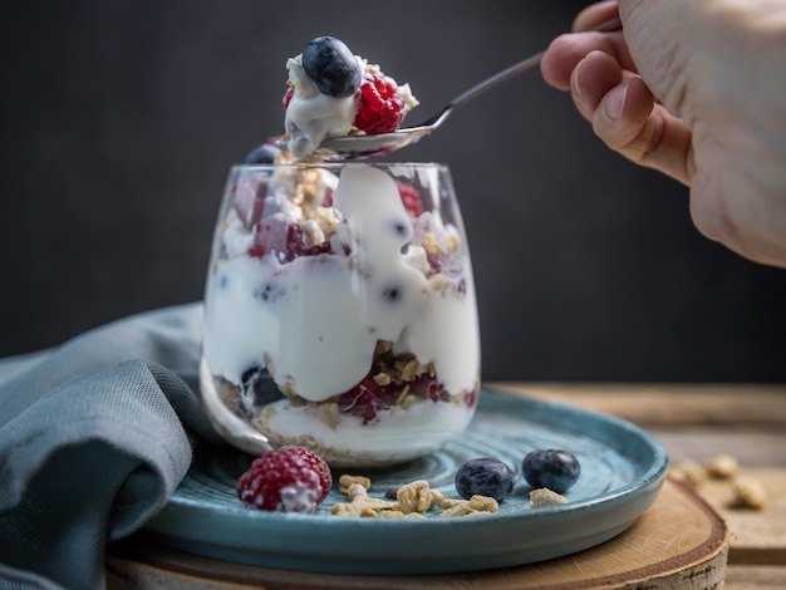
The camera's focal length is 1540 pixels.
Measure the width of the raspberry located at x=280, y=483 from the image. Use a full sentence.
The span of the raspberry located at x=280, y=483 from edge to edge is 2.2 centimeters.
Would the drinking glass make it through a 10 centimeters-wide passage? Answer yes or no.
yes
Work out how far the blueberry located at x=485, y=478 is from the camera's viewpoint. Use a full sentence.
The camera depth at the blueberry located at x=485, y=478 is 42.3 centimeters.
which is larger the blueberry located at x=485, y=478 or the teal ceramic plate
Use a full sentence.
When sizing up the blueberry located at x=485, y=478 and the teal ceramic plate, the larger one is the teal ceramic plate.
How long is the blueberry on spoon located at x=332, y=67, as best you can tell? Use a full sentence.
The actual length of the blueberry on spoon located at x=332, y=67 is close to 1.8 centimeters.
